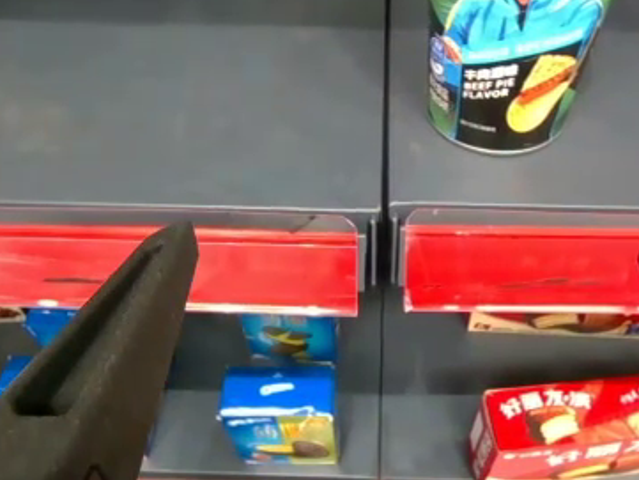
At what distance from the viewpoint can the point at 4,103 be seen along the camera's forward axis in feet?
1.02

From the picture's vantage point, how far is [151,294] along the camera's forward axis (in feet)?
0.33

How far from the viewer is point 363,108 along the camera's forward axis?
11.35 inches

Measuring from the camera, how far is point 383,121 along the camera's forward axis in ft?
0.93

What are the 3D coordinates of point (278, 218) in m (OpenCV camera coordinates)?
(-0.017, -0.009, 0.254)

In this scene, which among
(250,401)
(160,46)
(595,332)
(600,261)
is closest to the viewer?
(600,261)

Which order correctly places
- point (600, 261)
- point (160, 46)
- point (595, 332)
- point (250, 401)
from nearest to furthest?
point (600, 261) → point (160, 46) → point (250, 401) → point (595, 332)

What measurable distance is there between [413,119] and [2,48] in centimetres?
22.8

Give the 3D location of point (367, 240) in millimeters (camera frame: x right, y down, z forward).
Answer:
(21, 0, 253)

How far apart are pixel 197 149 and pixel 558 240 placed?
0.553ft

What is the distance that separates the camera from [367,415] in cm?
58.4

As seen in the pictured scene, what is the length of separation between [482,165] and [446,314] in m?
0.40

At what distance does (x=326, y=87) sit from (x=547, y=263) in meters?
0.14

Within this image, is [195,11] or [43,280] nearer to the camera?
[43,280]

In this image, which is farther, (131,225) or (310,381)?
(310,381)

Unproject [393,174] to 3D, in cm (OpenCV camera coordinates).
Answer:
(3.4, -3.0, 26.1)

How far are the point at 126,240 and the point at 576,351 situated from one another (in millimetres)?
505

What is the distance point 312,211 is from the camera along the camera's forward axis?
0.826 ft

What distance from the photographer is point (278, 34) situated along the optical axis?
329 millimetres

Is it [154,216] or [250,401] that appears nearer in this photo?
[154,216]

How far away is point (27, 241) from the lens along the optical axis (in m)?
0.26

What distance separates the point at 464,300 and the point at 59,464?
0.20 meters

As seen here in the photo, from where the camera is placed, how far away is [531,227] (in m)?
0.24
